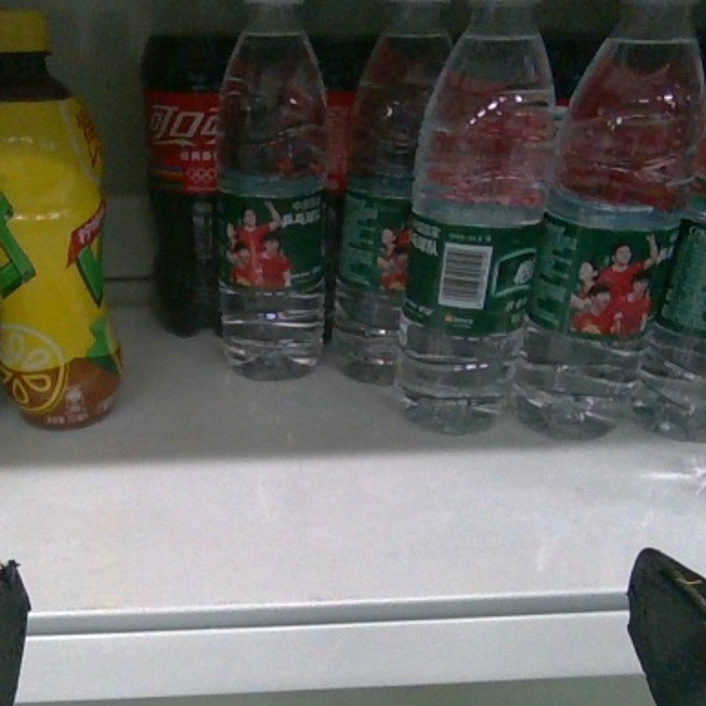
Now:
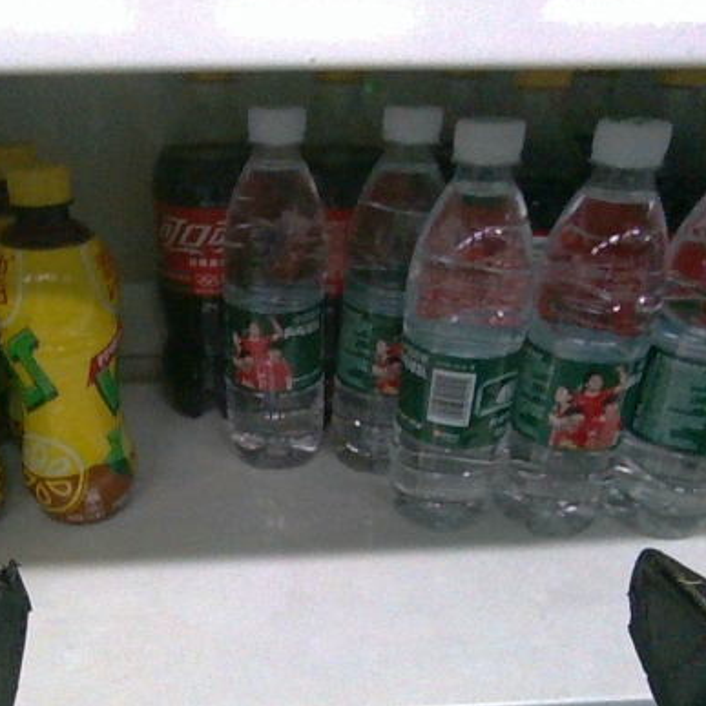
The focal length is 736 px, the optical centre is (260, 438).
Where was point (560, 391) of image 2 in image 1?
[585, 267]
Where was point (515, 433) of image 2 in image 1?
[533, 323]
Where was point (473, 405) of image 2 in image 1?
[489, 284]
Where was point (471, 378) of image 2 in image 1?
[487, 251]
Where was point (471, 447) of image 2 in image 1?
[486, 335]
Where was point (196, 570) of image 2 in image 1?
[186, 470]
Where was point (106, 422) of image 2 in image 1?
[89, 311]
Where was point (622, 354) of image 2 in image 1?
[654, 221]
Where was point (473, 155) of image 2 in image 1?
out of view
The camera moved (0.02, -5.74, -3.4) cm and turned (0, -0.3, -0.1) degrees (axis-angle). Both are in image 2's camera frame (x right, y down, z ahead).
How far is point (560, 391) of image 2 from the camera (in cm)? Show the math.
Same point in image 1: (585, 267)
Lens distortion: small
Without the rotation = (585, 267) rotated by (0, 0.3, 0.1) degrees = (590, 267)
Shift in y = 267 - 391 = -124 px
Pixels from centre = 267 - 438 = -171 px
Depth = (focal length · move down - pixels from centre · move ahead) / shift = (736 · (-5.74) - (-171) · (-3.4)) / (-124) = (-4224.64 - 581.4) / (-124) = -4806.04 / (-124) = 38.8 cm
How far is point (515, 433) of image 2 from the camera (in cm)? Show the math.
Same point in image 1: (533, 323)
Lens distortion: small
Without the rotation = (533, 323) rotated by (0, 0.3, 0.1) degrees = (538, 323)
Shift in y = 323 - 433 = -110 px
Pixels from centre = 323 - 438 = -115 px
Depth = (focal length · move down - pixels from centre · move ahead) / shift = (736 · (-5.74) - (-115) · (-3.4)) / (-110) = (-4224.64 - 391) / (-110) = -4615.64 / (-110) = 42.0 cm
